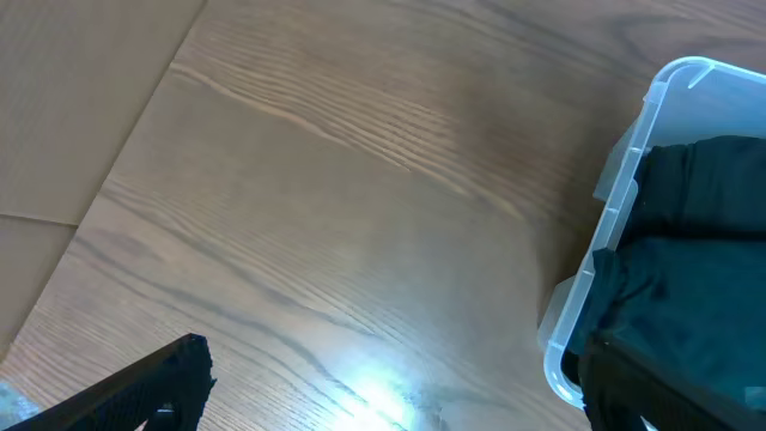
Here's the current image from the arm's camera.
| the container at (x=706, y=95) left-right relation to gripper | right |
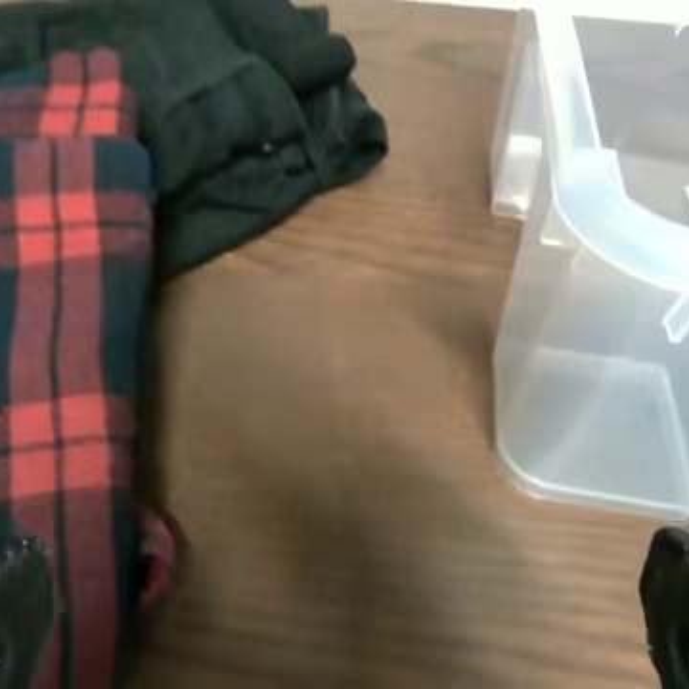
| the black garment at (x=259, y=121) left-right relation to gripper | left |
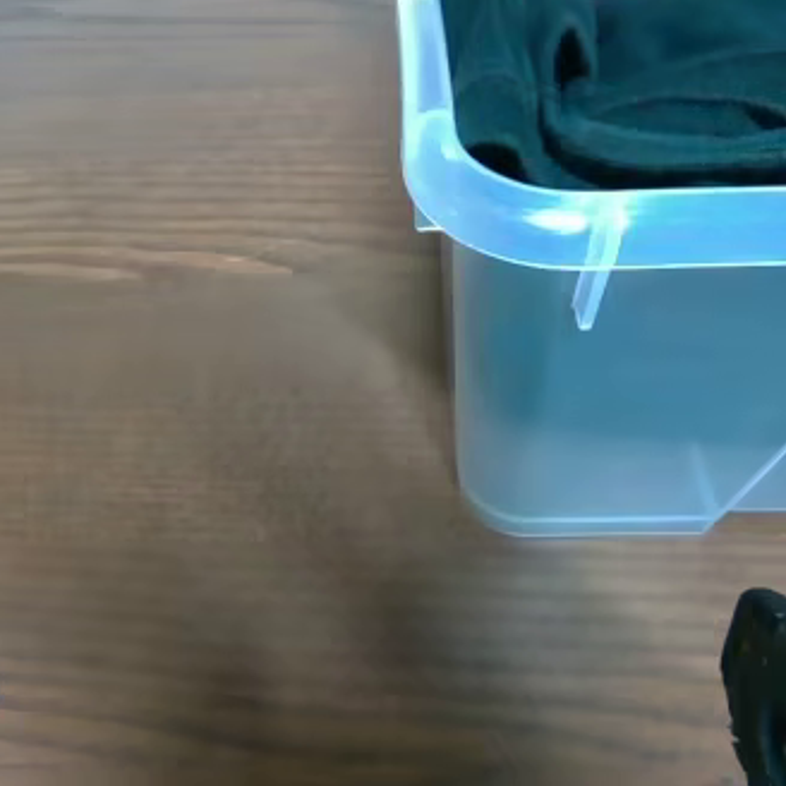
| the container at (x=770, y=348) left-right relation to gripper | right |
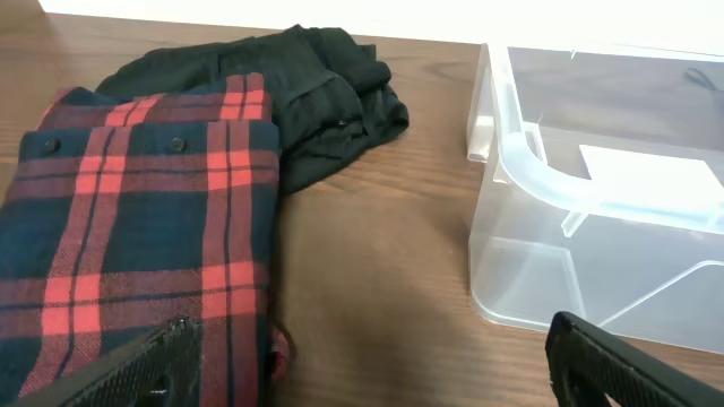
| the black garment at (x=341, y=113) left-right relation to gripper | left |
